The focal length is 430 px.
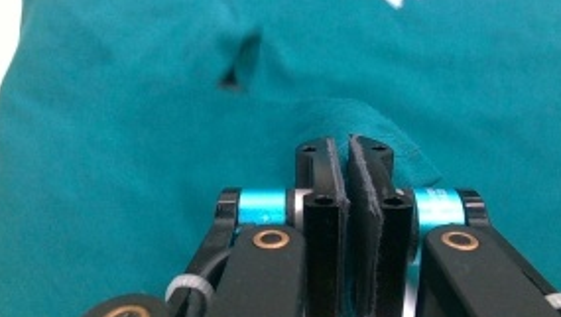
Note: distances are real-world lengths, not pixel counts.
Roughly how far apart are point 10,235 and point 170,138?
0.070 meters

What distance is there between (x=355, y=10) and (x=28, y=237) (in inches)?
7.94

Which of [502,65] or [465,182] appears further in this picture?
[502,65]

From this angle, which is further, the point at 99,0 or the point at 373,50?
the point at 99,0

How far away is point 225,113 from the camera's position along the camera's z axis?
0.657ft

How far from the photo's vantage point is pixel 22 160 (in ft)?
0.598

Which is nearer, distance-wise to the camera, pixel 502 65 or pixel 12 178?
pixel 12 178

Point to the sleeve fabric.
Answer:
[359,126]

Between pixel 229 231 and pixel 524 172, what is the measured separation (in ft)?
0.484

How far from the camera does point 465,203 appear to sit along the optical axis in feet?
0.290

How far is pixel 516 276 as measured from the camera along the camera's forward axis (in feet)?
0.202

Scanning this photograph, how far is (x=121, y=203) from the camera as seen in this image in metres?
0.174

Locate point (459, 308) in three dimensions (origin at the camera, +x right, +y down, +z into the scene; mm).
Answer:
(25, 21, 59)

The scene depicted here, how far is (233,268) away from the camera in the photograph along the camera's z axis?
67mm

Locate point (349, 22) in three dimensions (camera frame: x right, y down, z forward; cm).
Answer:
(4.0, -7.8, 24.4)

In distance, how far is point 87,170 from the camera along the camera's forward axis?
0.182 meters

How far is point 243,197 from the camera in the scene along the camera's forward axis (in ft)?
0.314

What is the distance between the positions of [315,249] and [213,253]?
0.068 ft
